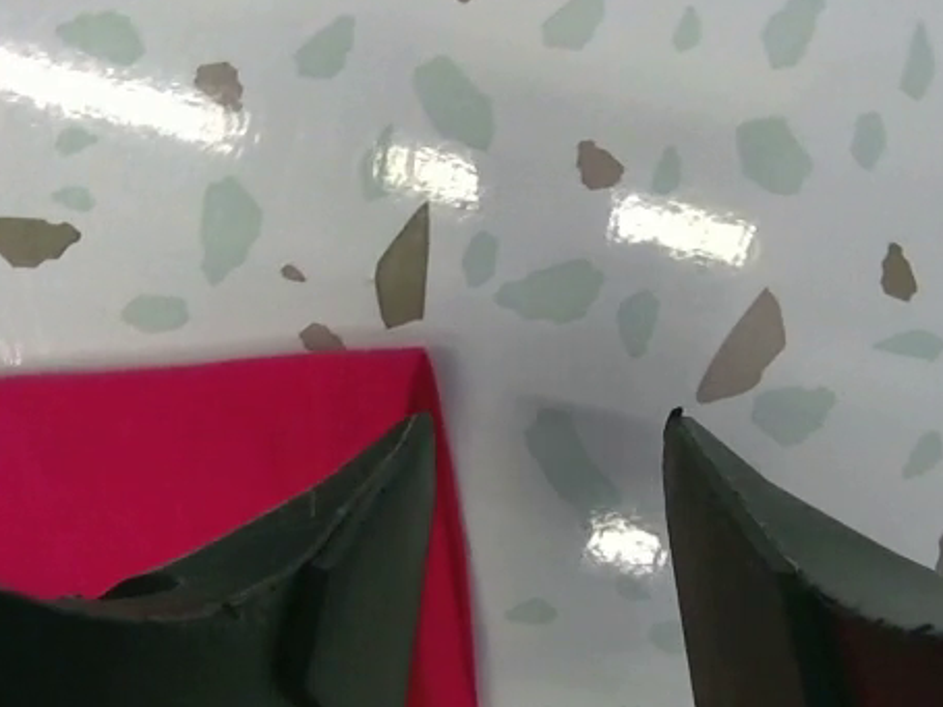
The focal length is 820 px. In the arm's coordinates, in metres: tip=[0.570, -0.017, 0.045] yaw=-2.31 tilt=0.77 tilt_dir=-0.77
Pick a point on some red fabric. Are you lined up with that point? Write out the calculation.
Red fabric: at (46, 482)
Going straight down, the gripper lands at: (543, 406)
Offset right in the image ≈ -0.108 m
Offset up in the image ≈ -0.016 m
Image right, in the arm's axes = (cos(yaw), sin(yaw)) = (cos(-2.31), sin(-2.31)) = (-0.674, -0.739)
Image up, in the arm's axes = (-sin(yaw), cos(yaw)) = (0.739, -0.674)
Move = offset right * image right + offset up * image up = -0.108 * (-0.674, -0.739) + (-0.016) * (0.739, -0.674) = (0.061, 0.091) m
New position = tip + move = (0.570, -0.017) + (0.061, 0.091) = (0.631, 0.074) m
Length of the move = sqrt(0.061^2 + 0.091^2) = 0.110 m
Lined up (within 0.02 m)? 0.110 >= 0.02, so no
